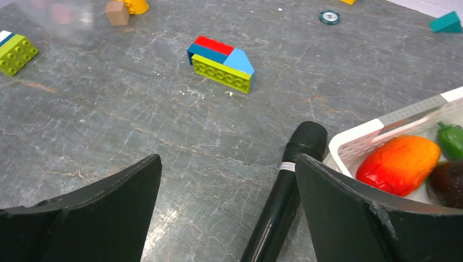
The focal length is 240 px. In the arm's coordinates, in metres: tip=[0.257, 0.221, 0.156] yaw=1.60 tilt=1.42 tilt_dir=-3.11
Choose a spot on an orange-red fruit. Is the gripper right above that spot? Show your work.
Orange-red fruit: at (399, 165)
Where the gripper would land: (231, 210)
Offset right in the image: about 0.174 m
Offset up in the image: about 0.031 m
Image right, in the arm's axes = (cos(yaw), sin(yaw)) = (cos(1.60), sin(1.60)) = (-0.029, 1.000)
Image up, in the arm's axes = (-sin(yaw), cos(yaw)) = (-1.000, -0.029)
Move = offset right * image right + offset up * image up = 0.174 * (-0.029, 1.000) + 0.031 * (-1.000, -0.029) = (-0.036, 0.173) m
Target = tip + move = (0.257, 0.221) + (-0.036, 0.173) = (0.221, 0.394) m
Length of the move = sqrt((-0.036)^2 + 0.173^2) = 0.177 m
Lined up (within 0.02 m)? 0.177 >= 0.02, so no
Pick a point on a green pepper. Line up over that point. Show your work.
Green pepper: at (450, 132)
Where the gripper would land: (231, 210)
Offset right in the image: about 0.264 m
Offset up in the image: about 0.080 m
Image right, in the arm's axes = (cos(yaw), sin(yaw)) = (cos(1.60), sin(1.60)) = (-0.029, 1.000)
Image up, in the arm's axes = (-sin(yaw), cos(yaw)) = (-1.000, -0.029)
Move = offset right * image right + offset up * image up = 0.264 * (-0.029, 1.000) + 0.080 * (-1.000, -0.029) = (-0.088, 0.262) m
Target = tip + move = (0.257, 0.221) + (-0.088, 0.262) = (0.169, 0.483) m
Length of the move = sqrt((-0.088)^2 + 0.262^2) = 0.276 m
Lined up before moving (within 0.02 m)? 0.276 >= 0.02, so no
